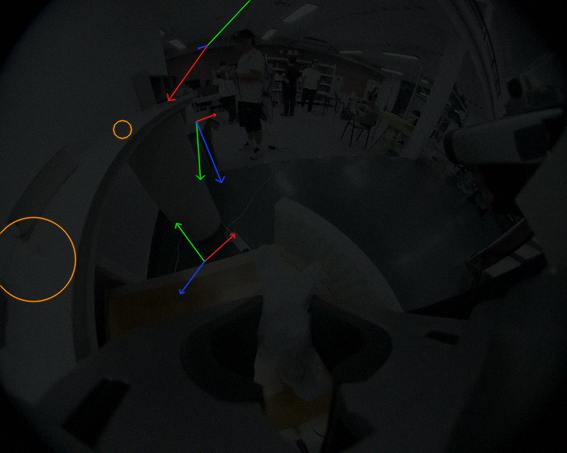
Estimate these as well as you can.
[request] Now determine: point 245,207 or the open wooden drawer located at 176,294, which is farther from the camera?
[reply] point 245,207
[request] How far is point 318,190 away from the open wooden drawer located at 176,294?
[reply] 45.3 in
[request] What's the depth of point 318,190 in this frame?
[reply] 45.1 in
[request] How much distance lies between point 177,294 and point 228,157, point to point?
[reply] 88.3 in
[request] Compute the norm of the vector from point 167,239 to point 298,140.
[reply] 102.4 in
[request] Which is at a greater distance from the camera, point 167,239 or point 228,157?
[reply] point 228,157
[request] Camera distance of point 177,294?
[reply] 6.6 in
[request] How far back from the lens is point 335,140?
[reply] 102.9 in
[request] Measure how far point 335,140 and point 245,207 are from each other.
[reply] 105.9 in
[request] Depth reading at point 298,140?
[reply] 95.8 in
